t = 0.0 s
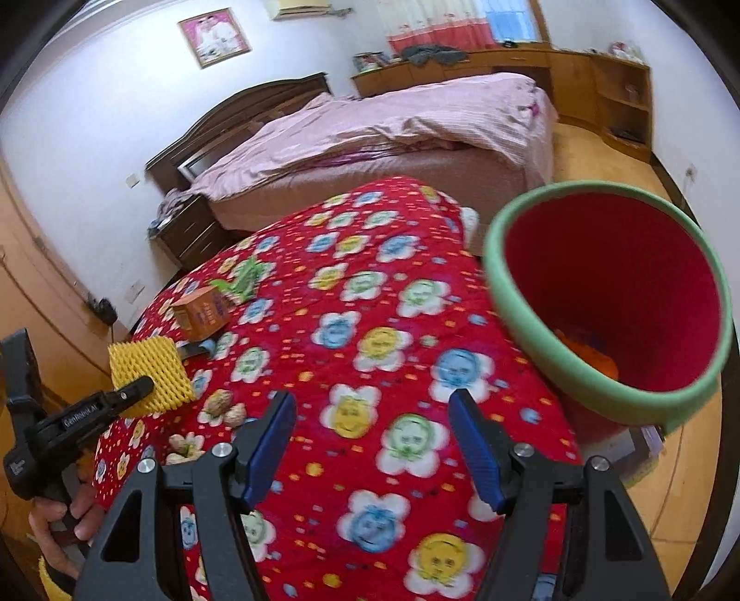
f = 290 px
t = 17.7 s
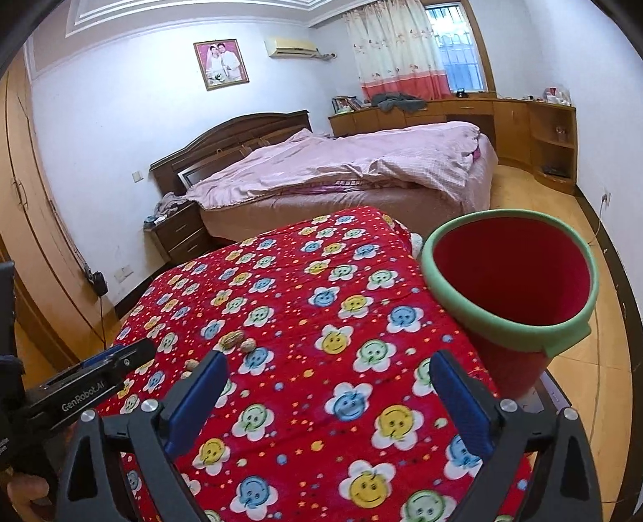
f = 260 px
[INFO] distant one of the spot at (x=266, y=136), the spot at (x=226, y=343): spot at (x=266, y=136)
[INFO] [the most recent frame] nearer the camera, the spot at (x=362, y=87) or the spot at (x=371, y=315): spot at (x=371, y=315)
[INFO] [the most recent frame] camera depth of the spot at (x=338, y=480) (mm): 129
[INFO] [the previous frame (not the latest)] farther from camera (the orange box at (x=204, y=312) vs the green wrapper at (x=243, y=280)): green wrapper
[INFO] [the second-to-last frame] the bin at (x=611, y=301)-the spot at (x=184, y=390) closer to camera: spot at (x=184, y=390)
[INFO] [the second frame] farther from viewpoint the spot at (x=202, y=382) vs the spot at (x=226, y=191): spot at (x=226, y=191)
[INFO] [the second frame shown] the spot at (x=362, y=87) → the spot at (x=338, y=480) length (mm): 4024
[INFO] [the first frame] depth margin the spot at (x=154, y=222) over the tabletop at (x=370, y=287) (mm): 1260
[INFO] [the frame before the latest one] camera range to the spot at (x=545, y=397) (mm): 138
